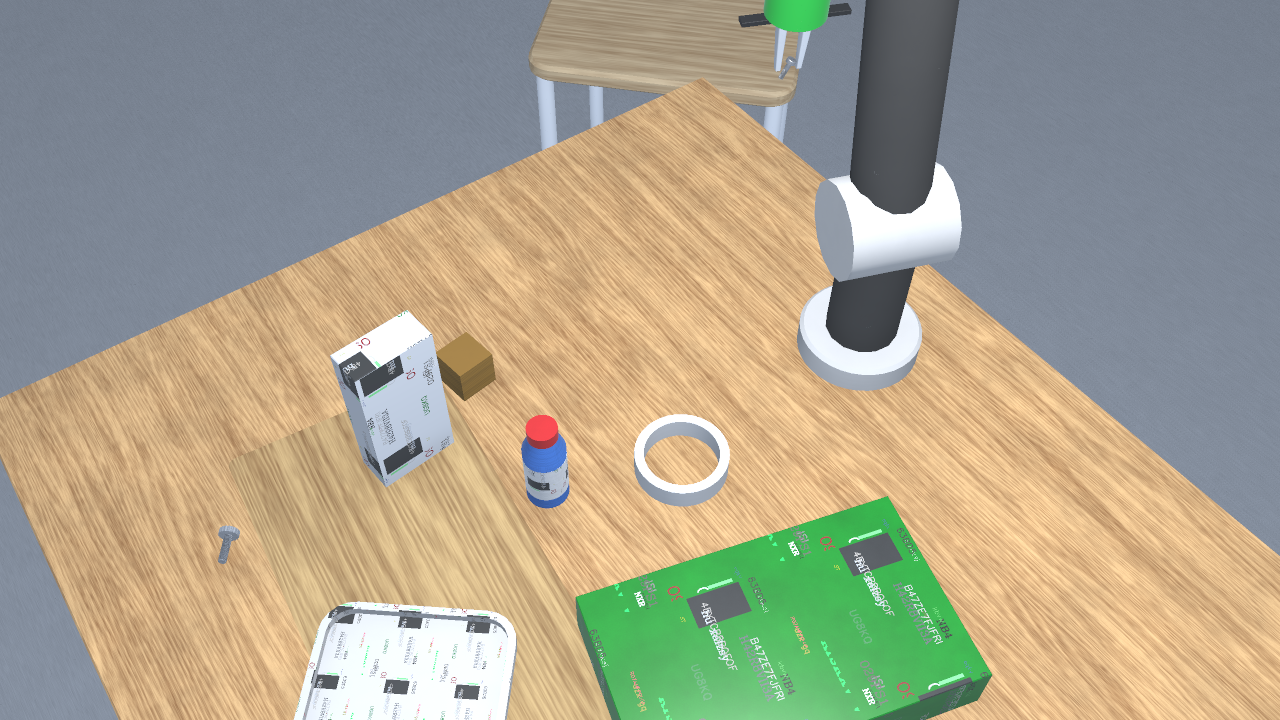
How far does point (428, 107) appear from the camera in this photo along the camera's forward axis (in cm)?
252.4

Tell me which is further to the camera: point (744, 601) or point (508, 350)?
point (508, 350)

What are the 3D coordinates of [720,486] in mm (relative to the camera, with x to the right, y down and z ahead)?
(80, 125, 1151)

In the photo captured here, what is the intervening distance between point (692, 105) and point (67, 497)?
2.885 ft

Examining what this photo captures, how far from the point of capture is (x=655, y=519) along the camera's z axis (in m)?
1.134

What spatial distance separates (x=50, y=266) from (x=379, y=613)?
1.517 meters

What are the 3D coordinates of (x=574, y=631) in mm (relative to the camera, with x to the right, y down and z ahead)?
(-60, 247, 1057)

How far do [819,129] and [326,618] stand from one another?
68.61 inches

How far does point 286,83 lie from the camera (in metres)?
2.573

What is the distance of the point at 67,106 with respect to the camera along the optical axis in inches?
99.16

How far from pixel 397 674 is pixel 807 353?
0.530m

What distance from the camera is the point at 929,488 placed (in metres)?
1.159

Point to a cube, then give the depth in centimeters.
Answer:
(465,366), 119.6 centimeters

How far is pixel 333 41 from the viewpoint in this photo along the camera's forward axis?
8.763 feet

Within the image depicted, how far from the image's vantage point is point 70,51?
2.641 meters

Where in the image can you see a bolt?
(227, 538)

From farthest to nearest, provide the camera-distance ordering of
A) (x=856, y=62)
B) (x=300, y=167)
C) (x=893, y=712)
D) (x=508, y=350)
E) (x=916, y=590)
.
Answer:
(x=856, y=62)
(x=300, y=167)
(x=508, y=350)
(x=916, y=590)
(x=893, y=712)

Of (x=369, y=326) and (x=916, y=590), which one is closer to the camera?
(x=916, y=590)

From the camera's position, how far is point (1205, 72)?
2619 mm
